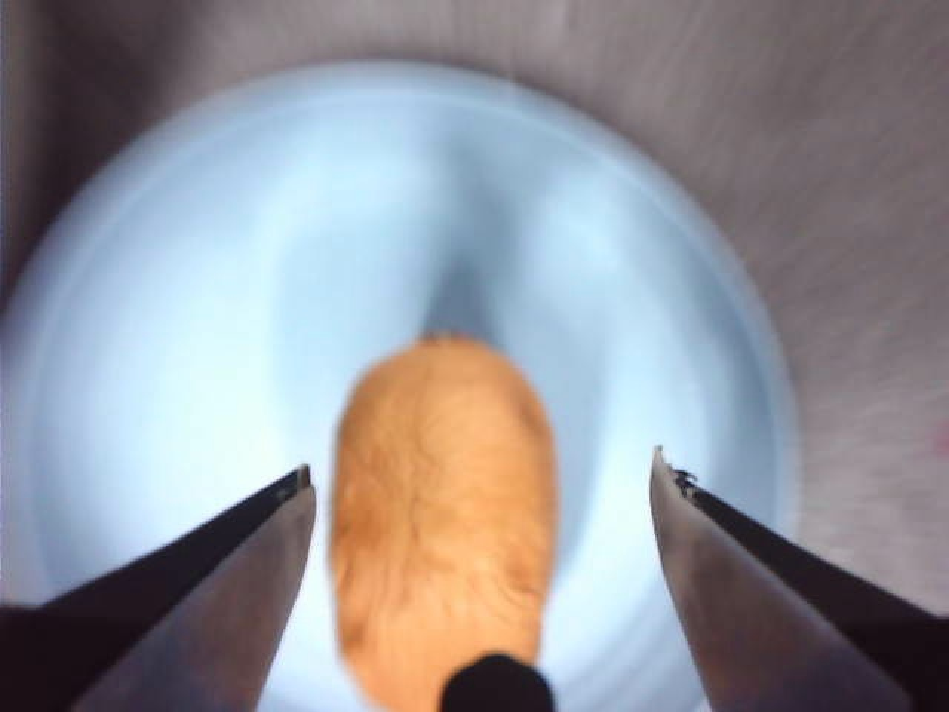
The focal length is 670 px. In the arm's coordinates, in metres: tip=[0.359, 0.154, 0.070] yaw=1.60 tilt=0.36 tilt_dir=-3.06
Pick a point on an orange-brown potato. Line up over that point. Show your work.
Orange-brown potato: at (447, 485)
Where the gripper would land: (485, 482)
Offset right in the picture ≈ -0.008 m
Offset up in the picture ≈ -0.001 m
Picture right, in the arm's axes = (cos(yaw), sin(yaw)) = (cos(1.60), sin(1.60)) = (-0.029, 1.000)
Picture up, in the arm's axes = (-sin(yaw), cos(yaw)) = (-1.000, -0.029)
Move = offset right × picture right + offset up × picture up = -0.008 × (-0.029, 1.000) + (-0.001) × (-1.000, -0.029) = (0.001, -0.008) m
Goal = tip + move = (0.359, 0.154) + (0.001, -0.008) = (0.360, 0.146) m
Length of the move = √(0.001² + (-0.008)²) = 0.008 m
Lined up to begin with (within 0.02 m)? 0.008 < 0.02, so yes
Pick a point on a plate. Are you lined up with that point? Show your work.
Plate: at (331, 214)
Where the gripper would land: (485, 482)
Offset right in the picture ≈ -0.042 m
Offset up in the picture ≈ 0.061 m
Picture right, in the arm's axes = (cos(yaw), sin(yaw)) = (cos(1.60), sin(1.60)) = (-0.029, 1.000)
Picture up, in the arm's axes = (-sin(yaw), cos(yaw)) = (-1.000, -0.029)
Move = offset right × picture right + offset up × picture up = -0.042 × (-0.029, 1.000) + 0.061 × (-1.000, -0.029) = (-0.060, -0.044) m
Goal = tip + move = (0.359, 0.154) + (-0.060, -0.044) = (0.299, 0.110) m
Length of the move = √((-0.060)² + (-0.044)²) = 0.074 m
Lined up (within 0.02 m)? 0.074 ≥ 0.02, so no
